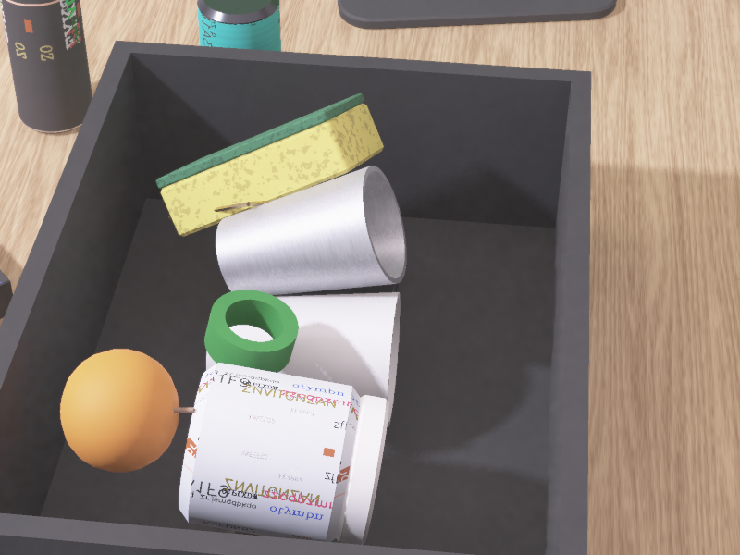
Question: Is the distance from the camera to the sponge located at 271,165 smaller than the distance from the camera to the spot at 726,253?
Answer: yes

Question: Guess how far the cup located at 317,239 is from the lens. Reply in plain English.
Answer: That's 89.7 cm.

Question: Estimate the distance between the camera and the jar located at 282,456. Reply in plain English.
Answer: Somewhere near 79.5 cm.

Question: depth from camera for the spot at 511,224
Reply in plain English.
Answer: Somewhere near 108.7 cm.

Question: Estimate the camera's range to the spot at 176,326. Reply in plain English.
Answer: 101.1 cm.

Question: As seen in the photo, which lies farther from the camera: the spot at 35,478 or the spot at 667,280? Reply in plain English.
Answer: Farther: the spot at 667,280

